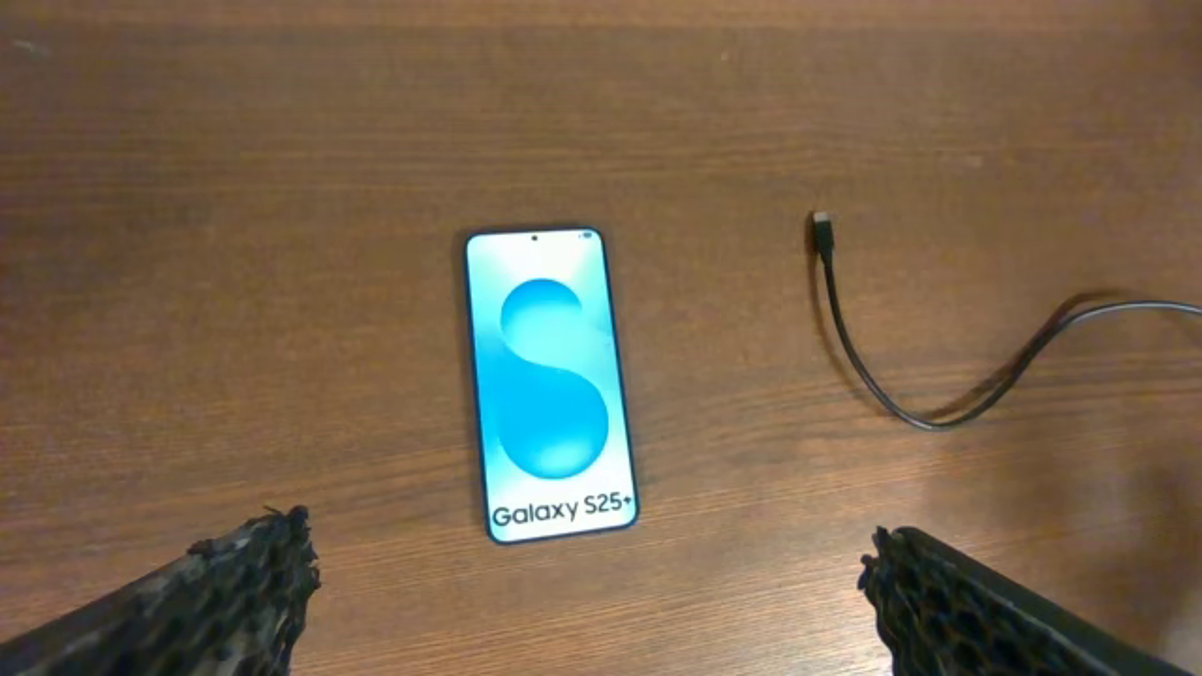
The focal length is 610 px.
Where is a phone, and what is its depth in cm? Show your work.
Location: (556, 459)
Edges: (535, 231), (564, 534)
Apparent size = √((564 − 535)² + (534 − 231)²) = 304 px
Actual size ≈ 15.7 cm
Depth = focal length × actual size / apparent size = 610 × 15.7 / 304 = 31.5 cm
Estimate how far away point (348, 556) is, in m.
0.28
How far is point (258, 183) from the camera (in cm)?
31.6
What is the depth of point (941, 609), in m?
0.08
